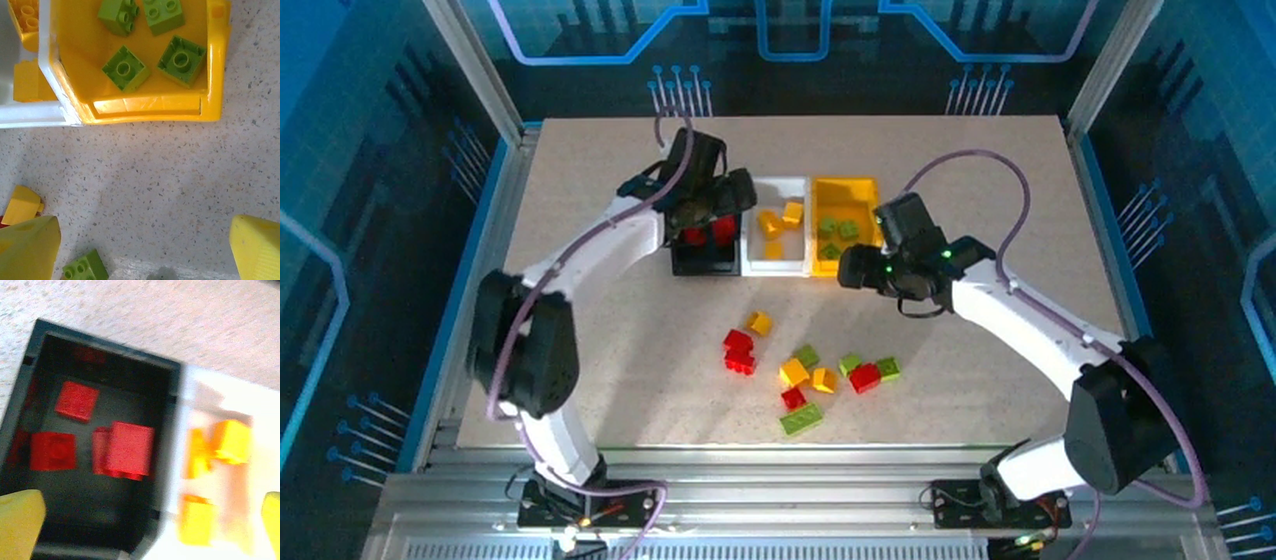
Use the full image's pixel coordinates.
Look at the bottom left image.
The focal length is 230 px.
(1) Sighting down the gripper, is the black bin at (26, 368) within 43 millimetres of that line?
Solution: No
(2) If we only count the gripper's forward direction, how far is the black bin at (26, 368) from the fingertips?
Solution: 87 millimetres
